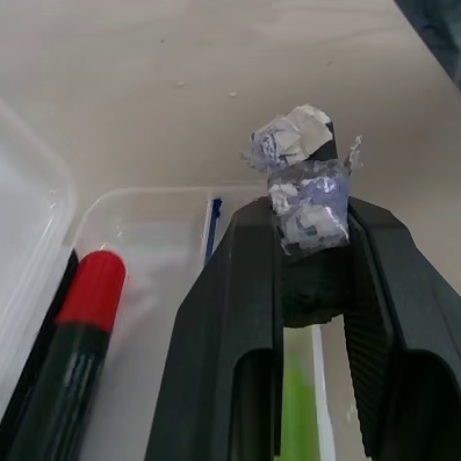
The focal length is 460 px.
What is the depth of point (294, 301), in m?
0.081
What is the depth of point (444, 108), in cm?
24.6
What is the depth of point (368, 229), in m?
0.078
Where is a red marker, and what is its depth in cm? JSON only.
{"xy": [52, 423], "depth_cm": 12.2}
